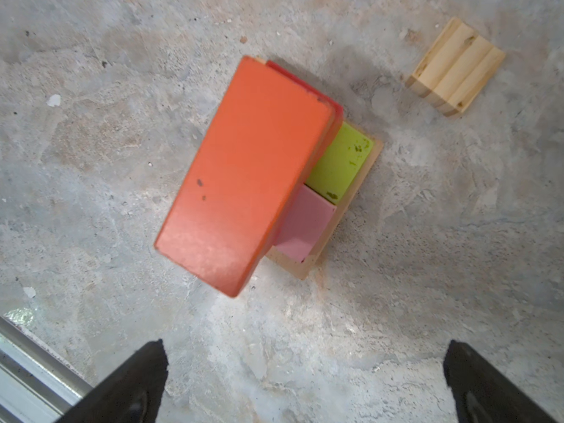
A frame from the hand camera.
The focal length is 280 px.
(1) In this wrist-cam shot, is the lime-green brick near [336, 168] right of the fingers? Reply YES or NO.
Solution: YES
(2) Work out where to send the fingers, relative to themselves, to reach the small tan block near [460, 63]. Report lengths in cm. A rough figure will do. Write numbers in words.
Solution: Right by seven centimetres, up by eight centimetres, forward by eight centimetres
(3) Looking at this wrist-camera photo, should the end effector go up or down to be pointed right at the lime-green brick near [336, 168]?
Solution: Up
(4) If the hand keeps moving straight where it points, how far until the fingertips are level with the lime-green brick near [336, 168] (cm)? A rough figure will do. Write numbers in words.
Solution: Five centimetres
